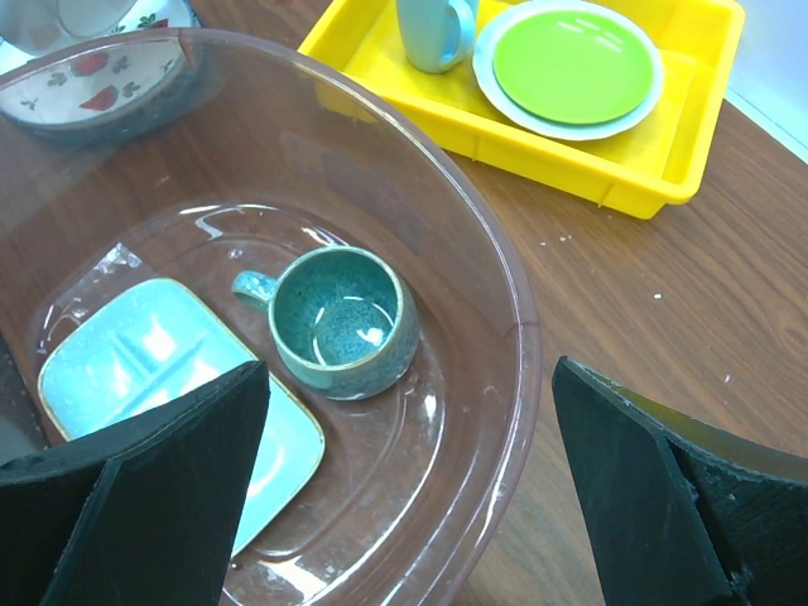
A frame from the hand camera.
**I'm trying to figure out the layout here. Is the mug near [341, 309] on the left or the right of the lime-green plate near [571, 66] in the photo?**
Left.

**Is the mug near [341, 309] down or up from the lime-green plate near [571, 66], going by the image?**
Down.

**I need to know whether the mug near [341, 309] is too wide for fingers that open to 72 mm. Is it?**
Yes.

